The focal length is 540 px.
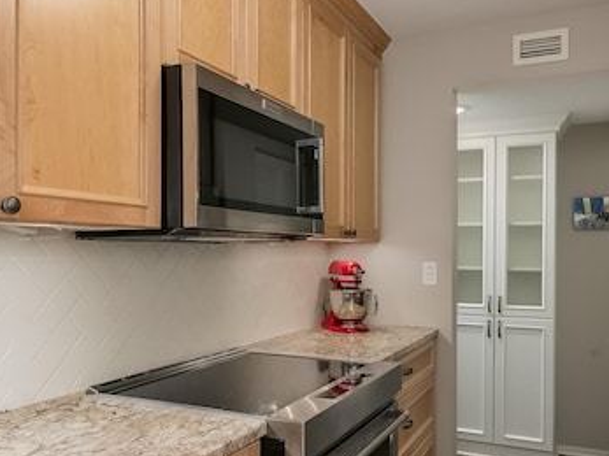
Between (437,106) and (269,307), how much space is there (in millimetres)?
1384

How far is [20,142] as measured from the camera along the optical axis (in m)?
1.13

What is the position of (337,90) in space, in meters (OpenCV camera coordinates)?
(0.16, -0.62, 2.48)

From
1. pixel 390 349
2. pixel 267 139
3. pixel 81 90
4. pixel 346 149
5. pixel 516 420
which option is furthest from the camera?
pixel 516 420

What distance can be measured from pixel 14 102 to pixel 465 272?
124 inches

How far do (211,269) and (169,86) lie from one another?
2.65 ft

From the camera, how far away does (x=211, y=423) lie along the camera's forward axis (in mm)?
1279

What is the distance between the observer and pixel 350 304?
8.68 ft

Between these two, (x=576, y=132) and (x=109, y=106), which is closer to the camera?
(x=109, y=106)

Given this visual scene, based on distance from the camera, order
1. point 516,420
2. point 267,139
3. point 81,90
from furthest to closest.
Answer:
point 516,420 → point 267,139 → point 81,90

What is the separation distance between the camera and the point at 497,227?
11.5ft

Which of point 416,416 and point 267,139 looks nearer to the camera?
point 267,139

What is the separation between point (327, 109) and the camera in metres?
2.37

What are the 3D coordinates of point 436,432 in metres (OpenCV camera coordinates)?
(0.70, 1.08, 2.76)

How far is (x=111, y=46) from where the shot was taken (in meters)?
1.34

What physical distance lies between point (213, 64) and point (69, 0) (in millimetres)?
489

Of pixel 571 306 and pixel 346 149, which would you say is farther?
pixel 571 306

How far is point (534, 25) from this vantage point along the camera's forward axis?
2585 millimetres

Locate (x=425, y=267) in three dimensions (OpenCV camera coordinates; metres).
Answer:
(0.65, 0.21, 2.81)

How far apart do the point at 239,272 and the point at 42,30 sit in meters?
1.23

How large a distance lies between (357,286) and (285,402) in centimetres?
120

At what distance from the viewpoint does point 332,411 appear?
1431 millimetres

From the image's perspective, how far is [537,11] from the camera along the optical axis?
2.53 m
